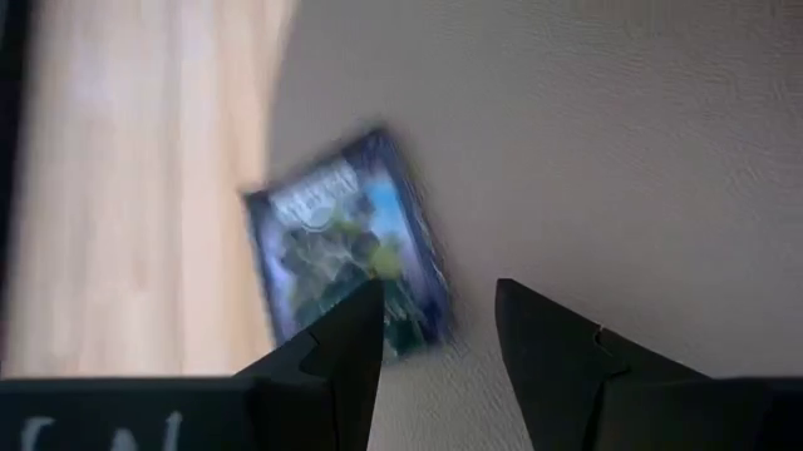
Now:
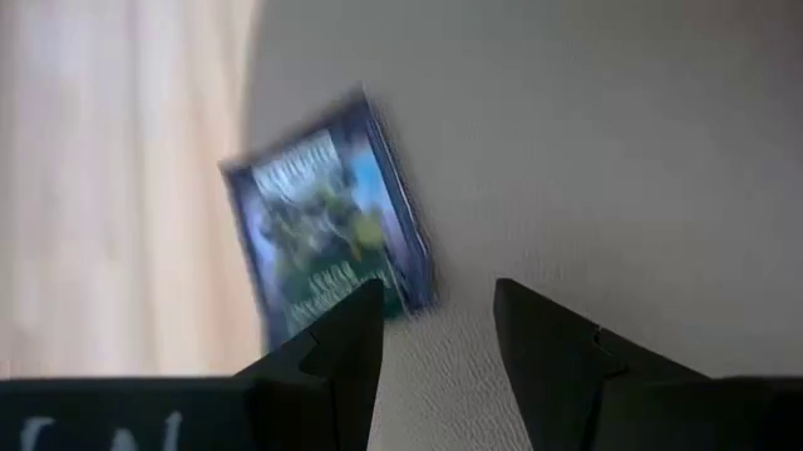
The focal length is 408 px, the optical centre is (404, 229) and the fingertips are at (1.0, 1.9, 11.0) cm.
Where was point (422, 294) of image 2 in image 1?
[441, 327]
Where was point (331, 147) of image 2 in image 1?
[351, 175]
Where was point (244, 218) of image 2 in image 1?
[260, 243]
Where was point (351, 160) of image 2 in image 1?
[369, 187]
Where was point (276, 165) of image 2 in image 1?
[294, 190]
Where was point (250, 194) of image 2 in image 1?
[266, 219]
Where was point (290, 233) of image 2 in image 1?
[305, 259]
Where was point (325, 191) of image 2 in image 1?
[342, 216]
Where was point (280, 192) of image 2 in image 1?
[296, 216]
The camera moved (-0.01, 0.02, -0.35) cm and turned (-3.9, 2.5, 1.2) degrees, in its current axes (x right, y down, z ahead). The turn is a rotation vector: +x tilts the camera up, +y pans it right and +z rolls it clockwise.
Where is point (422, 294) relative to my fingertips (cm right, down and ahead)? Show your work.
Match in image 1: (441, 327)
Lens distortion: small
Corrected for the turn = (441, 327) rotated by (3.9, -2.5, -1.2) degrees = (424, 297)
Shift in y = 297 - 294 = 3 px, too small to triangulate
Estimated depth ≈ 12.5 cm
Right of the camera = (x - centre x) * depth / focal length = (422 - 404) * 12.5 / 408 = 0.6 cm
Down from the camera = (y - centre y) * depth / focal length = (294 - 229) * 12.5 / 408 = 2.0 cm
From the fingertips = (right, down, depth) - fingertips = (0.6, 2.0, 12.5) - (1.0, 1.9, 11.0) = (-0.4, 0.1, 1.5) cm
Between the fingers? maybe
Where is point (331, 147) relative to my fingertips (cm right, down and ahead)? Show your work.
Match in image 1: (351, 175)
Lens distortion: small
Corrected for the turn = (351, 175) rotated by (3.9, -2.5, -1.2) degrees = (331, 147)
Shift in x = 331 - 331 = 0 px, too small to triangulate
Estimated depth ≈ 14.1 cm
Right of the camera = (x - centre x) * depth / focal length = (331 - 404) * 14.1 / 408 = -2.5 cm
Down from the camera = (y - centre y) * depth / focal length = (147 - 229) * 14.1 / 408 = -2.8 cm
From the fingertips = (right, down, depth) - fingertips = (-2.5, -2.8, 14.1) - (1.0, 1.9, 11.0) = (-3.5, -4.7, 3.1) cm
Between the fingers? no
